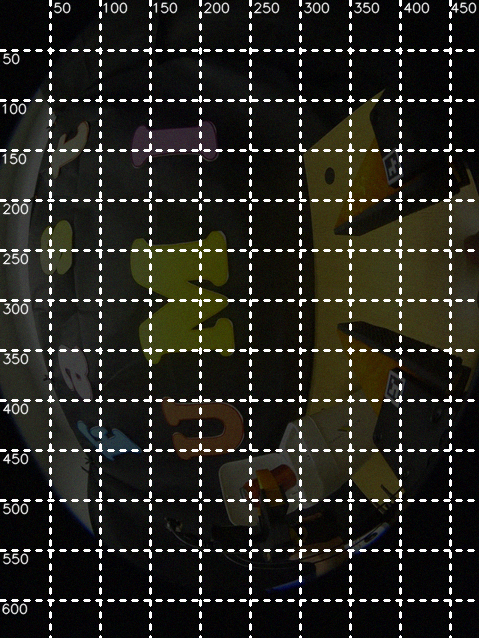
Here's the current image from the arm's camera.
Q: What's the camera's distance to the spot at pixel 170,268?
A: Roughly 21.3 inches from the viewpoint.
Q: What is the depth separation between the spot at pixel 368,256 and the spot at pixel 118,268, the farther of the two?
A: Something like 3.2 inches.
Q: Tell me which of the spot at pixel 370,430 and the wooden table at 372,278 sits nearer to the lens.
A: the spot at pixel 370,430
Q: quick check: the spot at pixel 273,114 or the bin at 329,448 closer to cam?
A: The bin at 329,448 is the nearer one.
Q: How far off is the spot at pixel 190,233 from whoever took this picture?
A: I'd say 20.9 inches.
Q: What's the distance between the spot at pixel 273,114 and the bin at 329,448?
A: Estimated: 39.5 inches.
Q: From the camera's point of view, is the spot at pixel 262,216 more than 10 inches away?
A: yes
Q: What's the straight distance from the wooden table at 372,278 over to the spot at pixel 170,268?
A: Roughly 24.0 inches in a straight line.
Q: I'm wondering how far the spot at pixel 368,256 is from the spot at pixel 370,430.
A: About 16.9 inches apart.
